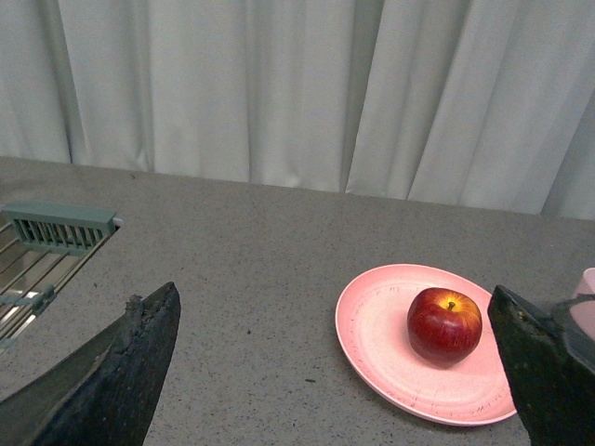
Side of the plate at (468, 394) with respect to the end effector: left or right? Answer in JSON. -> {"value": "right"}
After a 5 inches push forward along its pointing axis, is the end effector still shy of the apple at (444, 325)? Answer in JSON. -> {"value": true}
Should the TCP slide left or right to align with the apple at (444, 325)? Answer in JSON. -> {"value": "right"}
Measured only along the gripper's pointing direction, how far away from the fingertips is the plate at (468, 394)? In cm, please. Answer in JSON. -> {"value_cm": 17}
